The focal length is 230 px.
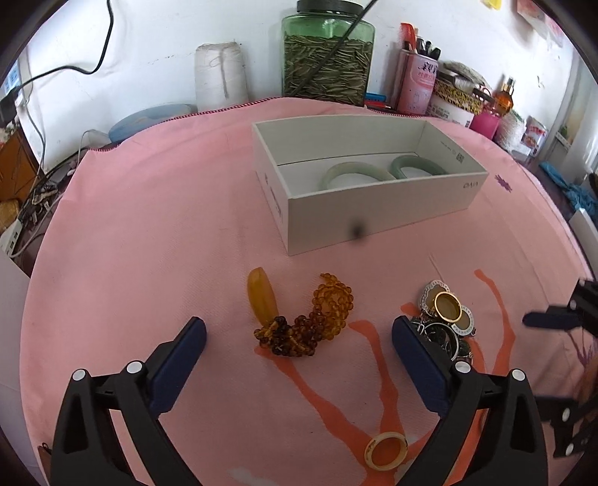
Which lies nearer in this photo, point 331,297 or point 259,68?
point 331,297

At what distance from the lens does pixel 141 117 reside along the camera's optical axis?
246 mm

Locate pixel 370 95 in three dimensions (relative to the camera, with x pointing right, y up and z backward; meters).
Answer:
(0.120, 0.272, -0.312)

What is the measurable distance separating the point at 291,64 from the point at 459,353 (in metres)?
0.34

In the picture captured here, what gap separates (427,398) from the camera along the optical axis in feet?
0.21

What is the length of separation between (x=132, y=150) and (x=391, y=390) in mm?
316

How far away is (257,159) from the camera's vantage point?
0.527ft

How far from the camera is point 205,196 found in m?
0.17

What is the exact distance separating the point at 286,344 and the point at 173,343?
0.05 m

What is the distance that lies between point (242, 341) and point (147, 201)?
150 millimetres

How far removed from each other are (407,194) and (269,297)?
0.330ft

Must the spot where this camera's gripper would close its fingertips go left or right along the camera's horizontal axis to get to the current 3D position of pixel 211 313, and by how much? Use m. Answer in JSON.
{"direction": "left", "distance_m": 0.049}

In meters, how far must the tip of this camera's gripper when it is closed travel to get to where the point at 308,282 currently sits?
0.02

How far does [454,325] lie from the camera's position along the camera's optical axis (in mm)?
108

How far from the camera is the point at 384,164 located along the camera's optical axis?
20.0cm

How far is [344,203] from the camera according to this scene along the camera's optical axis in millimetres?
117

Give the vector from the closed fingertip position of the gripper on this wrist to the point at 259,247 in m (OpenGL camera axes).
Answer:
(-0.025, 0.039, -0.012)

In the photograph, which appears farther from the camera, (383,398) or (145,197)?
(145,197)

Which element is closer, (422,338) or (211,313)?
(422,338)

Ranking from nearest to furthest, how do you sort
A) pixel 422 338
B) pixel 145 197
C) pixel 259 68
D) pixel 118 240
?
pixel 422 338 < pixel 118 240 < pixel 145 197 < pixel 259 68

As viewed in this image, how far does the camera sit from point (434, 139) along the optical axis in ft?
0.62

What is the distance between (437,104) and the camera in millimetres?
277

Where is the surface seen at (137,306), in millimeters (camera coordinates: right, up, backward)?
(-102, -33, -115)

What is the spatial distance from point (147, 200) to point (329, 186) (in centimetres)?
15.9

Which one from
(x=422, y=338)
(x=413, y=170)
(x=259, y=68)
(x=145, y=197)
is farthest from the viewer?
(x=259, y=68)

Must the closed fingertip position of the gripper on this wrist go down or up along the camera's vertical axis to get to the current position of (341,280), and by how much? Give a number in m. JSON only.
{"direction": "up", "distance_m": 0.019}

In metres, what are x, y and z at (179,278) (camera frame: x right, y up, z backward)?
(-0.075, -0.015, -0.128)
